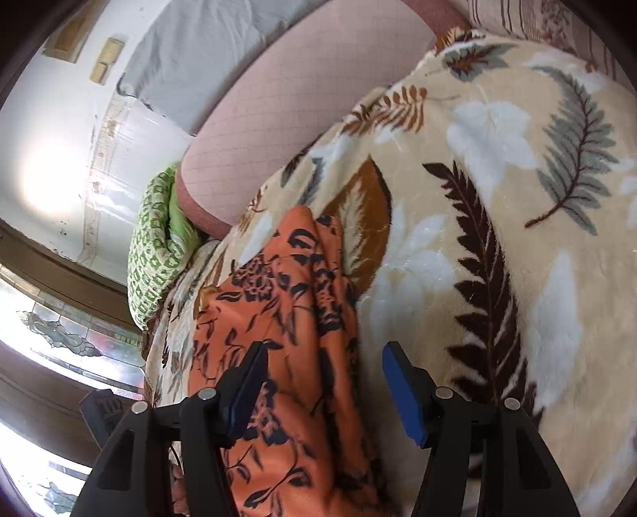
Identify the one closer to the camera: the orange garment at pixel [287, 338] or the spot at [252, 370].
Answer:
Measured from the camera, the closer of the orange garment at pixel [287, 338] and the spot at [252, 370] is the spot at [252, 370].
